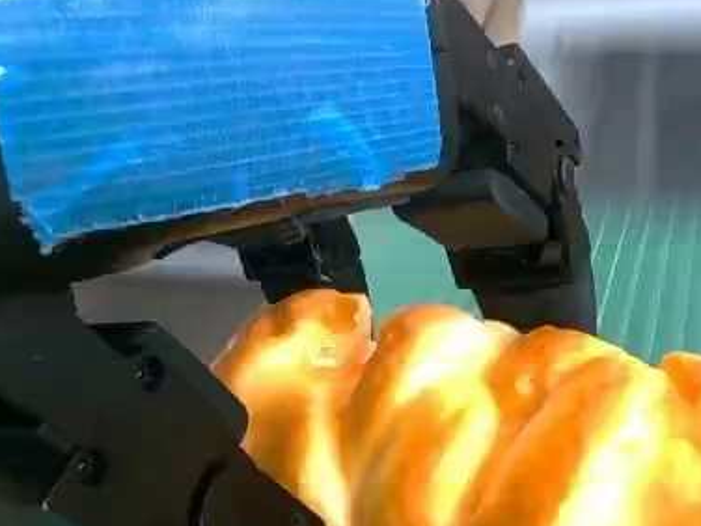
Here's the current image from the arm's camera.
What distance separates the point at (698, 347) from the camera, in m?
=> 0.256 meters.
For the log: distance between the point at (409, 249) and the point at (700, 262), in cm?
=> 13.3 centimeters.
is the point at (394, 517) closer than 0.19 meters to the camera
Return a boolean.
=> True
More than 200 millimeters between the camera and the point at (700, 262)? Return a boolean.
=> True
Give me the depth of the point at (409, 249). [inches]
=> 13.9 inches.
